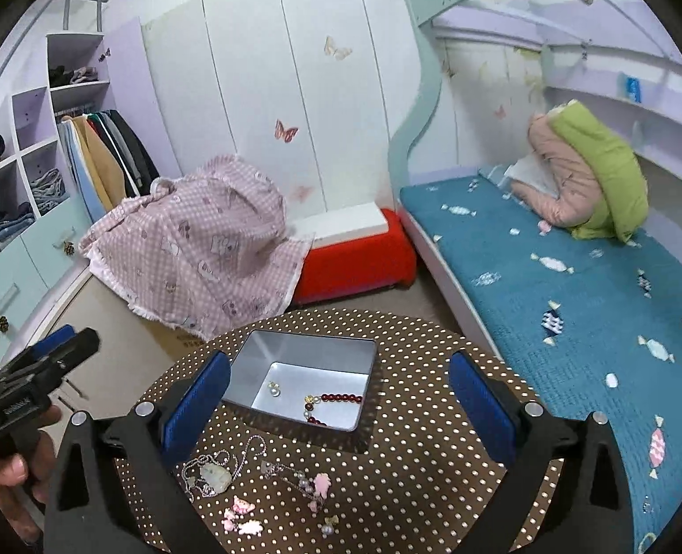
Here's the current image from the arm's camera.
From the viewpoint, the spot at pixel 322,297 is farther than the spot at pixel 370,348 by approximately 114.0 centimeters.
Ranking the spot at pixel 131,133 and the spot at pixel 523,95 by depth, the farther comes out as the spot at pixel 523,95.
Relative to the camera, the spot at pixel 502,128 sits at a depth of 123.4 centimeters.
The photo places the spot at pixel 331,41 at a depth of 96.0 centimeters.
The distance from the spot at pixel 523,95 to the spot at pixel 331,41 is 115.8 centimeters.
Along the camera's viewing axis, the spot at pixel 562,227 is 85.7 centimeters out.
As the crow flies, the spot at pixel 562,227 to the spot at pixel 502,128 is 77.0 centimeters.
